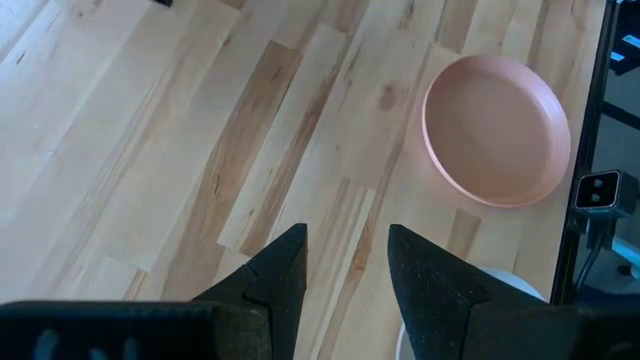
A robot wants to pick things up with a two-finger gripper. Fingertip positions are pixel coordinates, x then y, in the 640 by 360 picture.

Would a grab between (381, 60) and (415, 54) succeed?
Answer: No

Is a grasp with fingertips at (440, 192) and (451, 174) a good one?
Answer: Yes

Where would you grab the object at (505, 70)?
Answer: [[535, 144], [571, 145]]

